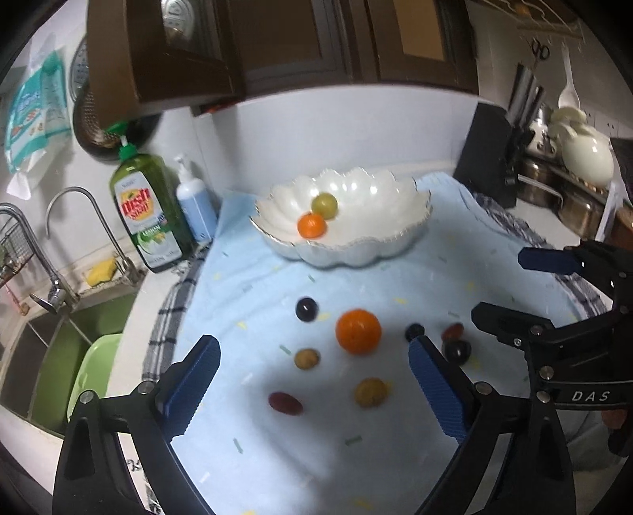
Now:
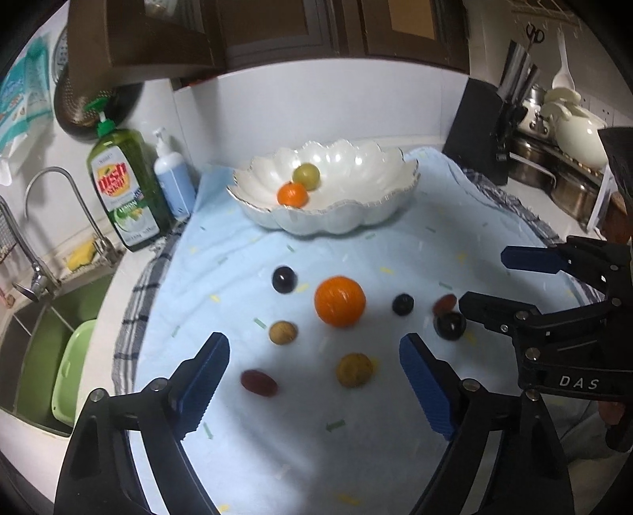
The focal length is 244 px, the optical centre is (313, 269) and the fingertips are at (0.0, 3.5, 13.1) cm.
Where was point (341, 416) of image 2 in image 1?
[358, 433]
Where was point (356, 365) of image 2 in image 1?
[373, 389]
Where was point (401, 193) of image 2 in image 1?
[415, 228]
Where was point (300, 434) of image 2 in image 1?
[321, 448]
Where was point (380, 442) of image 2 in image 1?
[392, 455]
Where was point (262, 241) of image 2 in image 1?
[284, 270]
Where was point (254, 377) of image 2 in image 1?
[281, 398]
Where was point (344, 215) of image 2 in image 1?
[363, 251]
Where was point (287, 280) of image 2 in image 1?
[310, 310]
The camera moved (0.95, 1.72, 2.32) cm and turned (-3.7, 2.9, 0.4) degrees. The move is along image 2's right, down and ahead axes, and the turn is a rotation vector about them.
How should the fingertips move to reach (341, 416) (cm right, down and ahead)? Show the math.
In image 1: (358, 433)
Lens distortion: too large to triangulate
Depth by eye ~ 15.5 cm
Right of the camera ~ 2.0 cm
Down from the camera ~ 10.8 cm
Offset = (right, down, depth) - fingertips = (2.0, 10.8, 15.5) - (0.0, 3.5, 13.1) = (2.0, 7.3, 2.4) cm
Between the fingers? no
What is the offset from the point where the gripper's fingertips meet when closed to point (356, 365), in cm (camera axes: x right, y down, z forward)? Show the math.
In image 1: (373, 389)
Lens distortion: too large to triangulate
Depth by eye ~ 16.7 cm
Right of the camera ~ 3.2 cm
Down from the camera ~ 7.1 cm
Offset = (right, down, depth) - fingertips = (3.2, 7.1, 16.7) - (0.0, 3.5, 13.1) = (3.2, 3.6, 3.6) cm
Between the fingers? no
